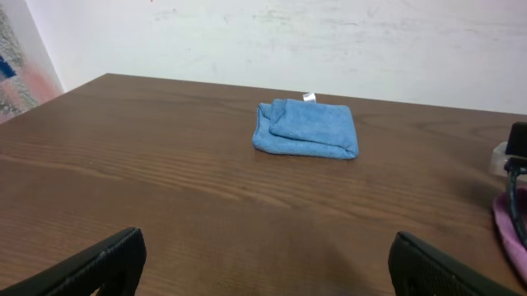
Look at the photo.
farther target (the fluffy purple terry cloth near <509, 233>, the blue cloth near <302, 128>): blue cloth
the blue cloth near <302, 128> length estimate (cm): 15.5
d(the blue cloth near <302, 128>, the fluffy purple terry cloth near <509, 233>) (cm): 27.2
